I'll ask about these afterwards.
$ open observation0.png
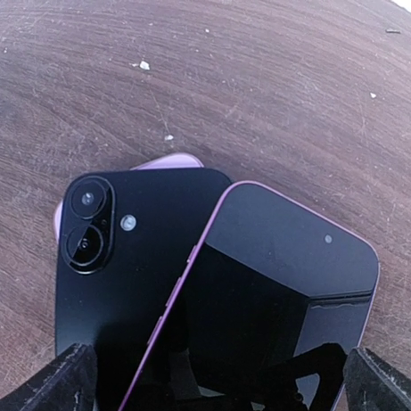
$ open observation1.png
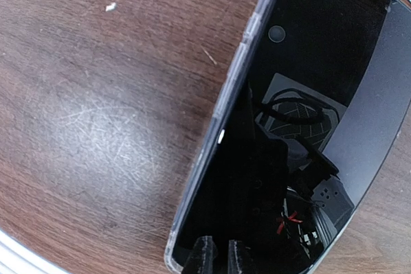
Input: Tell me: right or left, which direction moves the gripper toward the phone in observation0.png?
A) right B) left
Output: B
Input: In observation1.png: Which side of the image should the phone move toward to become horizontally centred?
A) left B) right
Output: A
